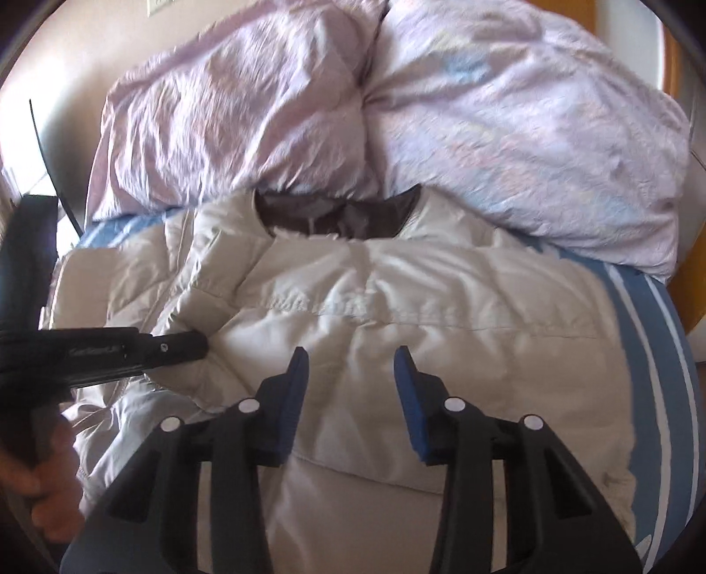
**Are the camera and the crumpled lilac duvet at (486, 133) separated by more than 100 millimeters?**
Yes.

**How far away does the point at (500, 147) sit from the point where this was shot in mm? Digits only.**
226

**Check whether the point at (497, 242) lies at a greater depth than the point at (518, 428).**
Yes.

